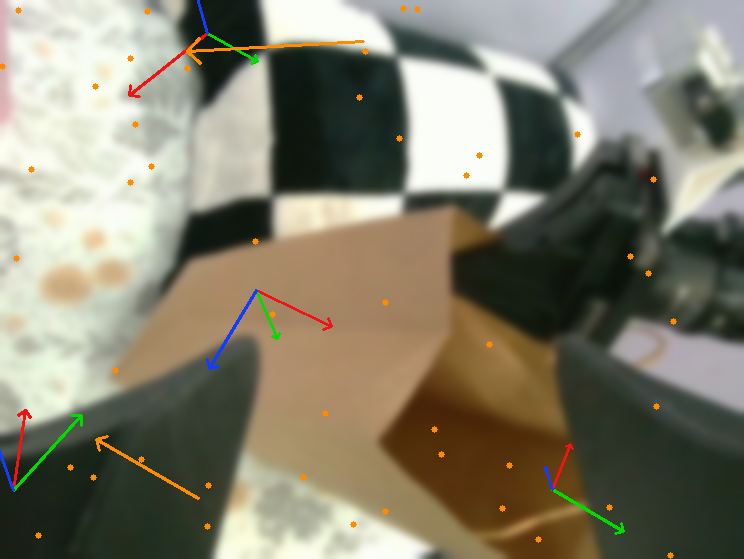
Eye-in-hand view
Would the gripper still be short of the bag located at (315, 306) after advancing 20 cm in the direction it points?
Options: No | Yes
No
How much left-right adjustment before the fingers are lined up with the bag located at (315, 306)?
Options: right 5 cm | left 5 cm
left 5 cm
